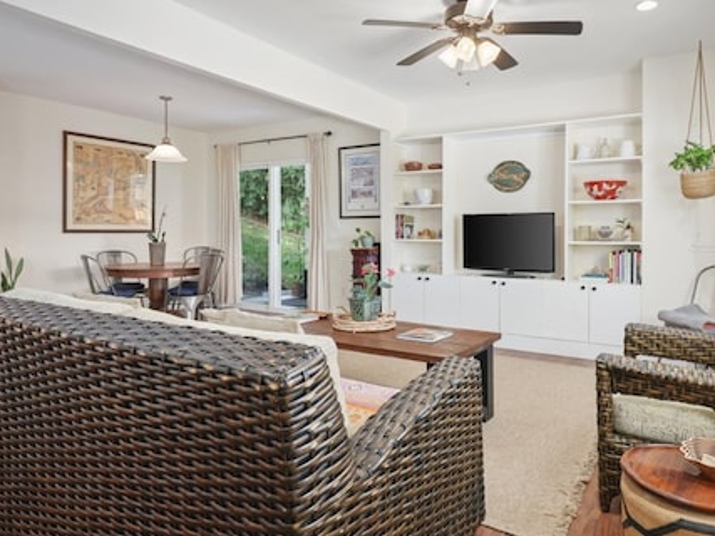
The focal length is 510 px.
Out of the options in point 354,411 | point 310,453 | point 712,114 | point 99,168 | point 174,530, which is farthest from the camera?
point 99,168

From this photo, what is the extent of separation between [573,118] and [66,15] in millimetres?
3993

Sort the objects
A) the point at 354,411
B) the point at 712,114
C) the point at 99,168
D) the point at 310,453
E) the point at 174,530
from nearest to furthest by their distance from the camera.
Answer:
1. the point at 310,453
2. the point at 174,530
3. the point at 354,411
4. the point at 712,114
5. the point at 99,168

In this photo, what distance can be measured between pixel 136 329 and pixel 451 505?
3.53 ft

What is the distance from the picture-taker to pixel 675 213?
390cm

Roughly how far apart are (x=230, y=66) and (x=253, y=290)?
3.92 metres

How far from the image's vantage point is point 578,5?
9.95 feet

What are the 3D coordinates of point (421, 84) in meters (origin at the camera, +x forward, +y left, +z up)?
(4.83, -0.63, 1.80)

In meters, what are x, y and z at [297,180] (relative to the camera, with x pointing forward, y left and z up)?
(6.67, 0.76, 1.16)

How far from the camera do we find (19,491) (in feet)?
5.71

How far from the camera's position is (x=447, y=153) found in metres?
5.17

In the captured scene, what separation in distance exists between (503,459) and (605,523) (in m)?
0.59

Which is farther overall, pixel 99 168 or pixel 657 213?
pixel 99 168

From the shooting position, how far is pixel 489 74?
444 cm

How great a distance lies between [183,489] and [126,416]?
22 cm

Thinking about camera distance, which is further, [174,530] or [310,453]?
[174,530]

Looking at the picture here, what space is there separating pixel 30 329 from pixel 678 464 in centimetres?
197

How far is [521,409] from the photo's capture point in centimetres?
310

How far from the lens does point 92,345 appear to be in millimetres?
1328

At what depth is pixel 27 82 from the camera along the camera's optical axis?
5.06 meters

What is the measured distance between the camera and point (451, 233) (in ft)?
17.2

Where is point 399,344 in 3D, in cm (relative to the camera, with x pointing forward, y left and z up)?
(291, -25, -43)

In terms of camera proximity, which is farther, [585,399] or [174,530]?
[585,399]
